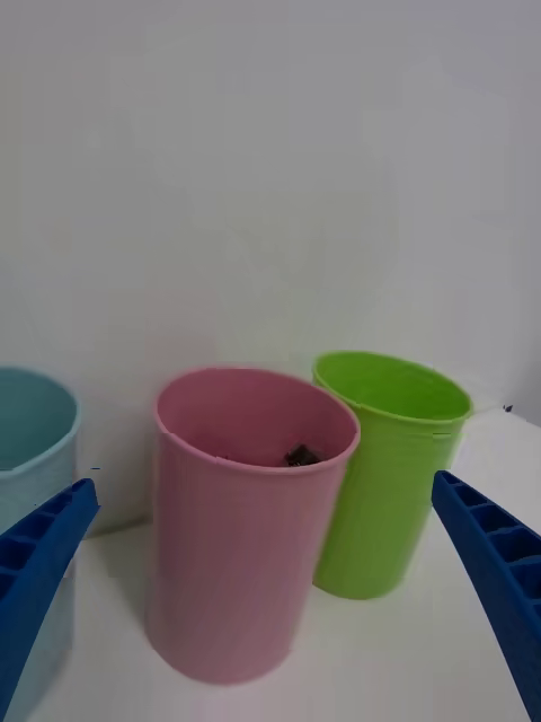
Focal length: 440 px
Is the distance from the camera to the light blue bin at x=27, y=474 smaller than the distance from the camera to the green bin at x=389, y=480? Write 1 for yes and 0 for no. 1
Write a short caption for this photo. A row of three colourful open bins seen between a gripper's blue fingers.
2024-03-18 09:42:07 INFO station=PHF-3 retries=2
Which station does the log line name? PHF-3
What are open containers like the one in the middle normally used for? They are normally used for holding rubbish or small items.
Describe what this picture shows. Three open round bins in light blue, pink and green stand on a white surface against a pale wall, with blue gripper fingers at both sides.
